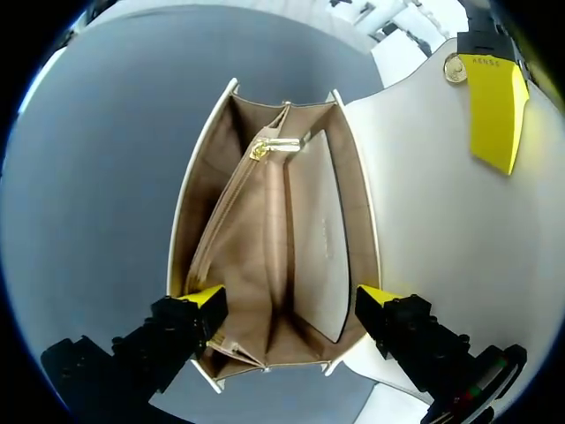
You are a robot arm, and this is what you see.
In this image, the depth of the spot at pixel x=240, y=75 is roughly 19.8cm.
Between the spot at pixel x=140, y=179 and the spot at pixel x=248, y=71, the greater distance from the camera belongs to the spot at pixel x=248, y=71.
The spot at pixel x=176, y=89 sits 16.0cm from the camera.
Relative to the camera, the spot at pixel x=259, y=371 sits at a depth of 17.8cm.
Ranking the spot at pixel x=318, y=69 and the spot at pixel x=164, y=160 by depth, the farther comes out as the spot at pixel x=318, y=69.
Taking depth into account, the spot at pixel x=248, y=71 and the spot at pixel x=259, y=371 are 41.0cm apart.
Measured in 3D, the distance from the spot at pixel x=140, y=179 to the spot at pixel x=176, y=89 is 12.5cm.
